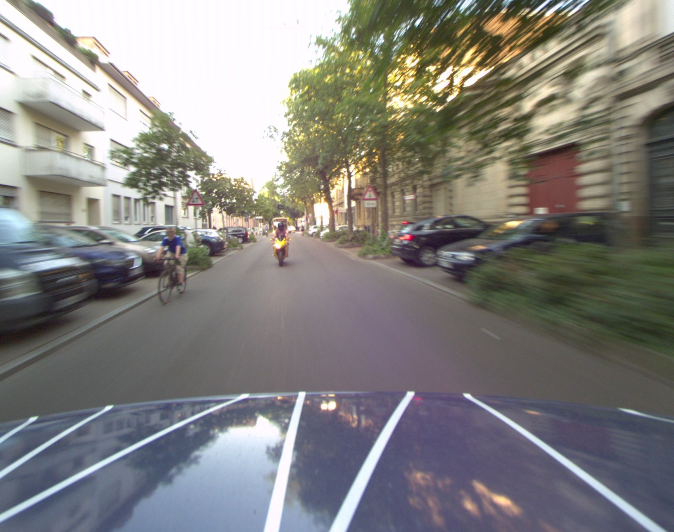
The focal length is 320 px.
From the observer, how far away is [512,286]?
5.62 m

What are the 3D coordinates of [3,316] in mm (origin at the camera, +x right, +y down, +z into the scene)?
(-4103, 627, 3596)

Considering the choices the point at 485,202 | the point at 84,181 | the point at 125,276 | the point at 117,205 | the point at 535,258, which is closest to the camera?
the point at 535,258

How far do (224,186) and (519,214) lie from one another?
16.3 meters

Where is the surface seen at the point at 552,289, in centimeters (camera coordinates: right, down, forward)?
(304, 29, 505)

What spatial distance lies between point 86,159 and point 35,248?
14153 millimetres

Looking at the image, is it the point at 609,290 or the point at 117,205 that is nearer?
the point at 609,290

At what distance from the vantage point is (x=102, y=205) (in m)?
16.0

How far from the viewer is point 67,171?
1145 centimetres

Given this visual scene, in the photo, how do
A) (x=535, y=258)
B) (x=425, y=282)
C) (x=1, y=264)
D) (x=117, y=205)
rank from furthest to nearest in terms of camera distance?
(x=117, y=205) > (x=425, y=282) > (x=535, y=258) > (x=1, y=264)

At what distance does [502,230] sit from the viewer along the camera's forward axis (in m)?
8.46

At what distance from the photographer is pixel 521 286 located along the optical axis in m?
5.46

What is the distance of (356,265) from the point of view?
1268 cm

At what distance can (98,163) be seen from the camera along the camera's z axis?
15.4 metres

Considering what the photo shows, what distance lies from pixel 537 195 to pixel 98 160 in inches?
827

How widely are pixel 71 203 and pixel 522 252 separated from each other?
1755 centimetres

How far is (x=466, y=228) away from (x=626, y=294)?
8.09 m

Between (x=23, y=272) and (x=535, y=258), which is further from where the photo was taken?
(x=535, y=258)

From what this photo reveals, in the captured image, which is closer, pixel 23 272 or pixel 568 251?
pixel 23 272

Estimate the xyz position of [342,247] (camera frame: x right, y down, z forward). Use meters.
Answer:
(0.21, -1.26, 20.78)

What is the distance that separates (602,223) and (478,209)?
9812mm

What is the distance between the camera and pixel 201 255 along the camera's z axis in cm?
1243

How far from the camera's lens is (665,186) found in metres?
9.48
